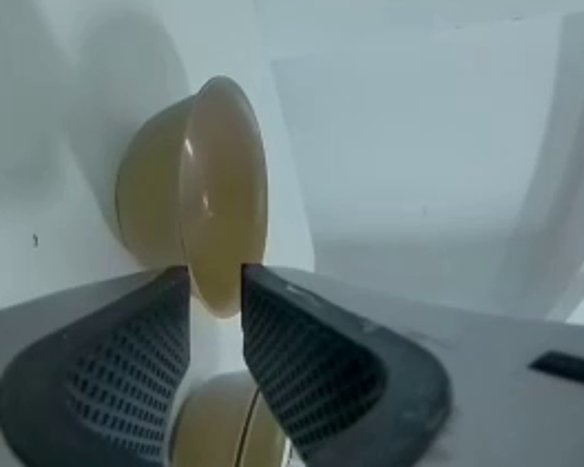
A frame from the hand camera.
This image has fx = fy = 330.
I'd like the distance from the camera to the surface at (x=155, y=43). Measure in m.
0.160m.
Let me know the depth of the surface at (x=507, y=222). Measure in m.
0.918m.
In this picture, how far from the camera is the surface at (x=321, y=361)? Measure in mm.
89mm.
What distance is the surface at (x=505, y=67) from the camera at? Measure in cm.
57.2cm.
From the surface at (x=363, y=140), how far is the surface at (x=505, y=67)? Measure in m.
0.328m.
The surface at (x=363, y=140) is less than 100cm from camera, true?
Yep.
